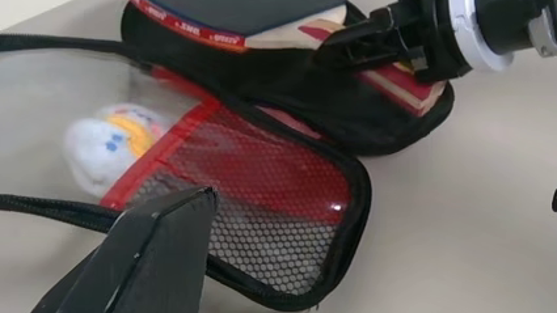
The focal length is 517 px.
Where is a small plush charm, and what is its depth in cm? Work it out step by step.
Position in the image: (110, 139)
Endpoints: (74, 174), (140, 106)
Size in pixels = sqrt((140 - 74)^2 + (174 - 106)^2) = 95 px
True size: about 5.2 cm
Distance = focal length * true size / size in pixels = 517 * 5.2 / 95 = 28.3 cm
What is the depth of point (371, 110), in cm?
31.5
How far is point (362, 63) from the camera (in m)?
0.30
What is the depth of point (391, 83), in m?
0.31
